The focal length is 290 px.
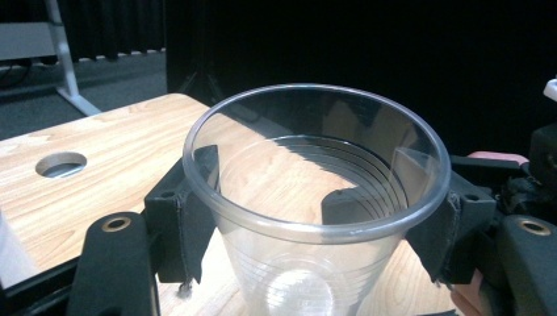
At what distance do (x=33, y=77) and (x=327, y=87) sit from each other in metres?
2.17

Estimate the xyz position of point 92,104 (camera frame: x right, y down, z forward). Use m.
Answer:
(-1.030, -0.298, 1.569)

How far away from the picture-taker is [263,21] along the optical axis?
115.5 centimetres

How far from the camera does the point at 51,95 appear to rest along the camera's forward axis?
5.060 ft

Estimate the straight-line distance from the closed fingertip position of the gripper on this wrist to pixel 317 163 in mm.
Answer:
30

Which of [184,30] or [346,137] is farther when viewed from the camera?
[184,30]

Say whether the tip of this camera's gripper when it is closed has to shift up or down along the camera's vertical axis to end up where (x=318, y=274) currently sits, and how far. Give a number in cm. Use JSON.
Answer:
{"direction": "down", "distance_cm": 2.2}

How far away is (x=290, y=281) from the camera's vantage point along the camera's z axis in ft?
0.25

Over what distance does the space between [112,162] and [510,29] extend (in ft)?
2.88

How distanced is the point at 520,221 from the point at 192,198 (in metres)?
0.08

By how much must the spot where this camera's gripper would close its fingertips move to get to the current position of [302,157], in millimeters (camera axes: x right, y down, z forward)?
(2, -8, 26)

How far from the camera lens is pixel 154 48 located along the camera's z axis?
2294 mm

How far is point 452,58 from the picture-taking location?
30.17 inches

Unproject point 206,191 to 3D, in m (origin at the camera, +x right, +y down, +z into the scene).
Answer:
(-0.017, 0.008, 0.067)

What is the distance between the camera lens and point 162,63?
2224 mm

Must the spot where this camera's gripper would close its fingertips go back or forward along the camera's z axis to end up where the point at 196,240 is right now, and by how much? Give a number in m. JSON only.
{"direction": "back", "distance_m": 0.031}

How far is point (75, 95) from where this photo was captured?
4.994 feet

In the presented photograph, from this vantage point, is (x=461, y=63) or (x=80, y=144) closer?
(x=80, y=144)

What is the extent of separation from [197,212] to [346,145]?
74mm

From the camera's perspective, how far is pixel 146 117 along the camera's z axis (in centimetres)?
45.5

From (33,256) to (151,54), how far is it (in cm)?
244.1

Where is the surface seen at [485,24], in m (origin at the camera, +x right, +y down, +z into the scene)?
(0.510, -0.330, 0.698)

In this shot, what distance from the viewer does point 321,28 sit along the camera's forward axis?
1.00 m

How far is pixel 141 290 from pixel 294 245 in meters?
0.03

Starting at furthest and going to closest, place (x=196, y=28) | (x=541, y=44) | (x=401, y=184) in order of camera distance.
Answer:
1. (x=196, y=28)
2. (x=541, y=44)
3. (x=401, y=184)

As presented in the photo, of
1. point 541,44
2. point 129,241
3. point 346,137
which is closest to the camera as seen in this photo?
point 129,241

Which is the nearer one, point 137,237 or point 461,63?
point 137,237
